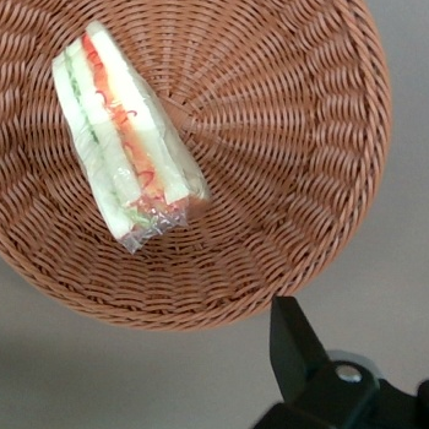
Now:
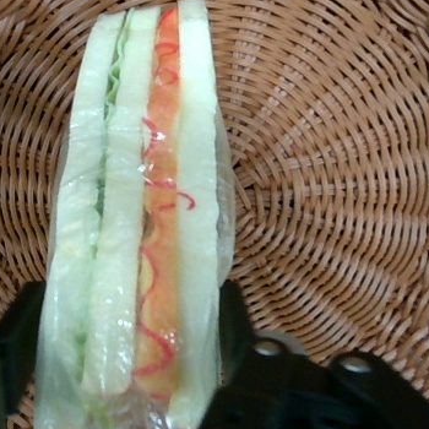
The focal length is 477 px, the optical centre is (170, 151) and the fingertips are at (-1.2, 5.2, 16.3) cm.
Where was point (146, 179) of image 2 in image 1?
[110, 116]
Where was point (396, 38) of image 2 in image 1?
[256, 0]
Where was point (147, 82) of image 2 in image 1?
[89, 74]
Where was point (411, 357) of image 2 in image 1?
[314, 195]
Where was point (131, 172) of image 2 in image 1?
[102, 117]
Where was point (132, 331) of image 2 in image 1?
[133, 176]
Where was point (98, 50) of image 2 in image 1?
[60, 76]
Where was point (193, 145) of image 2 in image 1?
[124, 89]
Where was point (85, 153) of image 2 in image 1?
[77, 122]
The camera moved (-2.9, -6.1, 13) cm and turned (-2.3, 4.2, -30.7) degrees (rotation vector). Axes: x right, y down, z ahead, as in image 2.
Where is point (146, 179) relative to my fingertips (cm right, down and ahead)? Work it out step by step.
Match in image 1: (110, 116)
Lens distortion: small
Without the rotation = (110, 116) rotated by (2.3, -4.2, 30.7) degrees = (107, 62)
Disparity in y = 62 - 179 = -117 px
Pixels from centre = 62 - 151 = -89 px
Depth = (focal length * move down - pixels from centre * move ahead) / disparity = (477 * (-6.1) - (-89) * 13) / (-117) = (-2909.7 - (-1157)) / (-117) = -1752.7 / (-117) = 15.0 cm
Right of the camera = (x - centre x) * depth / focal length = (146 - 170) * 15.0 / 477 = -0.8 cm
Down from the camera = (y - centre y) * depth / focal length = (179 - 151) * 15.0 / 477 = 0.9 cm
Offset = (right, down, depth) - fingertips = (-0.8, 0.9, 15.0) - (-1.2, 5.2, 16.3) = (0.4, -4.3, -1.3) cm
Between the fingers? no
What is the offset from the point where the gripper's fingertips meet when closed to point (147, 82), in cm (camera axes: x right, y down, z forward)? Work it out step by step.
Match in image 1: (89, 74)
Lens distortion: small
Without the rotation = (89, 74) rotated by (2.3, -4.2, 30.7) degrees = (110, 14)
Disparity in y = 14 - 82 = -68 px
Pixels from centre = 14 - 151 = -137 px
Depth = (focal length * move down - pixels from centre * move ahead) / disparity = (477 * (-6.1) - (-137) * 13) / (-68) = (-2909.7 - (-1781)) / (-68) = -1128.7 / (-68) = 16.6 cm
Right of the camera = (x - centre x) * depth / focal length = (147 - 170) * 16.6 / 477 = -0.8 cm
Down from the camera = (y - centre y) * depth / focal length = (82 - 151) * 16.6 / 477 = -2.4 cm
Offset = (right, down, depth) - fingertips = (-0.8, -2.4, 16.6) - (-1.2, 5.2, 16.3) = (0.4, -7.6, 0.3) cm
Between the fingers? no
